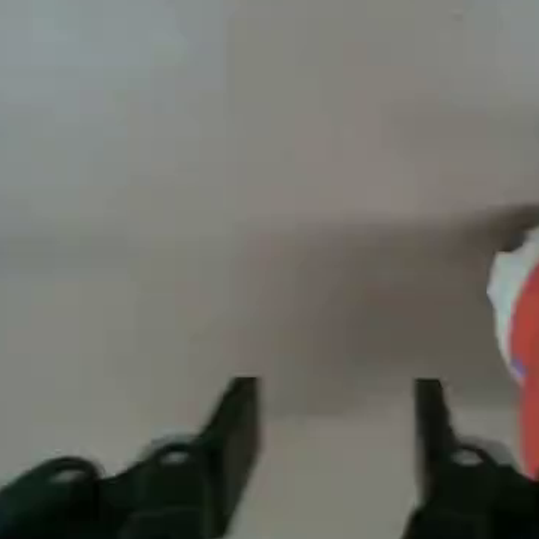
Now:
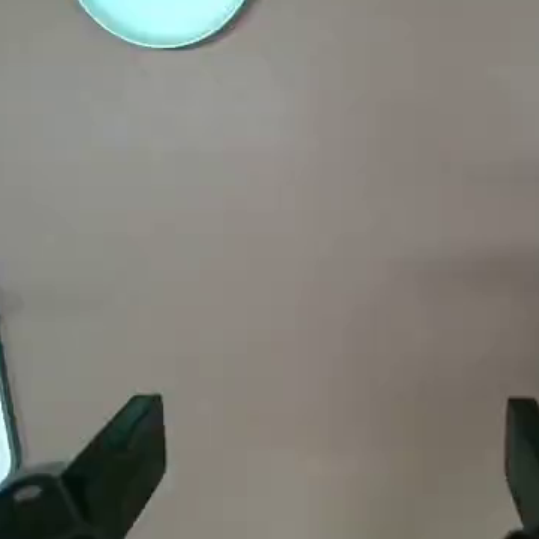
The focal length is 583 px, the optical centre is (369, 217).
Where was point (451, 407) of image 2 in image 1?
[265, 388]
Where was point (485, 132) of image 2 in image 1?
[307, 60]
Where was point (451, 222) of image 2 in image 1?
[264, 171]
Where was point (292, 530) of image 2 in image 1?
hidden
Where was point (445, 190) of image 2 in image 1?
[256, 131]
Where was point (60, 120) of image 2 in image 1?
out of view
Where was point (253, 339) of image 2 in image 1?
[20, 304]
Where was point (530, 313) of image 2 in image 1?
[359, 283]
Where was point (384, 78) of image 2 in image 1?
out of view
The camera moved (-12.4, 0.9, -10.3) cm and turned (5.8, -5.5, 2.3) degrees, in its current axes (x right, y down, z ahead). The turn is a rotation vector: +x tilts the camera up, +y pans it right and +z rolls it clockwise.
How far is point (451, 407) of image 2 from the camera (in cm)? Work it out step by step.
Match in image 1: (265, 388)
Lens distortion: small
Corrected for the turn = (265, 388) rotated by (-5.8, 5.5, -2.3) degrees = (328, 455)
Disparity in x = 328 - 451 = -123 px
Pixels from centre = 328 - 369 = -41 px
Depth = (focal length × move right - pixels from centre × move ahead) / disparity = (583 × (-12.4) - (-41) × (-10.3)) / (-123) = (-7229.2 - 422.3) / (-123) = -7651.5 / (-123) = 62.2 cm
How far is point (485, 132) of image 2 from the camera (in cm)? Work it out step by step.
Match in image 1: (307, 60)
Lens distortion: small
Corrected for the turn = (307, 60) rotated by (-5.8, 5.5, -2.3) degrees = (359, 124)
Disparity in x = 359 - 485 = -126 px
Pixels from centre = 359 - 369 = -10 px
Depth = (focal length × move right - pixels from centre × move ahead) / disparity = (583 × (-12.4) - (-10) × (-10.3)) / (-126) = (-7229.2 - 103) / (-126) = -7332.2 / (-126) = 58.2 cm
